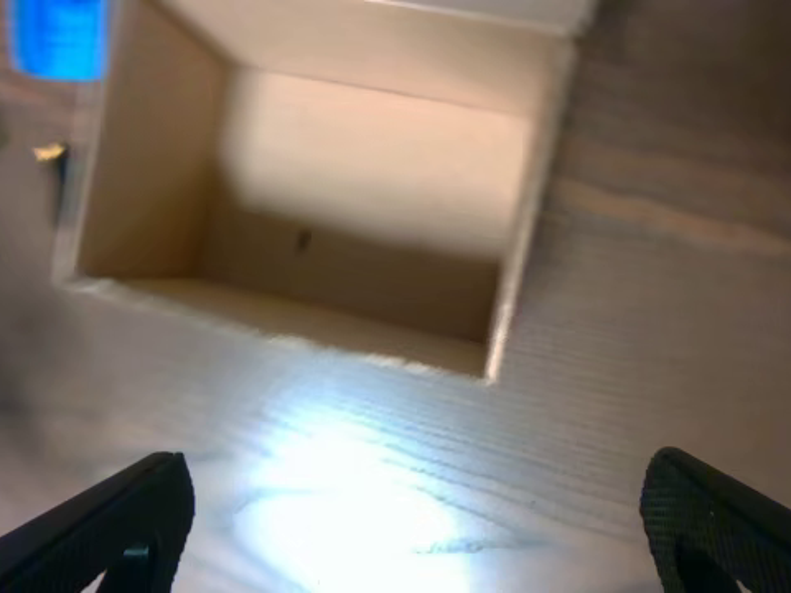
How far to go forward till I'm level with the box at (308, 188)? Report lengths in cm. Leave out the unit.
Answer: 24.2
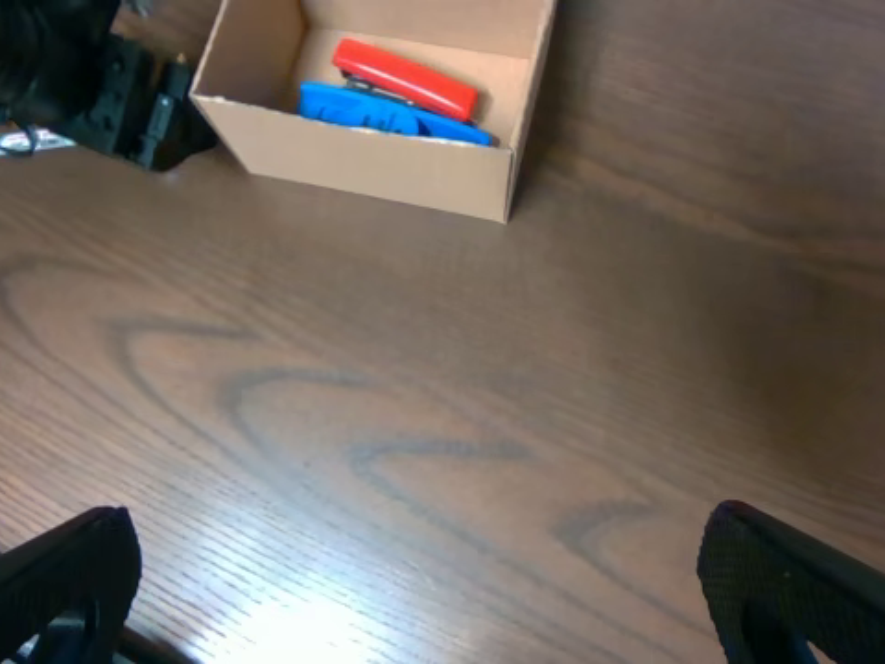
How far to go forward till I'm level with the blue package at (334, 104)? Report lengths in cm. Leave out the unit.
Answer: 36.5
